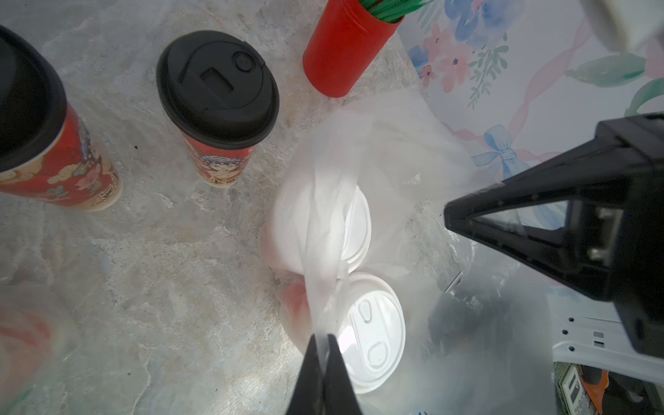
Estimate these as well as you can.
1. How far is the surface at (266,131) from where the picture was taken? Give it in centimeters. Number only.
19
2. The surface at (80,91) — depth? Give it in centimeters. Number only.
28
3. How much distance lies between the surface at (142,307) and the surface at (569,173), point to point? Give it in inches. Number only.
15
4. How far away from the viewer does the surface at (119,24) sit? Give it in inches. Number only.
12
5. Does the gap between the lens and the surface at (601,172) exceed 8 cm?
Yes.
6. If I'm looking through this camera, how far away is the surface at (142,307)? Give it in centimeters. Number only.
27
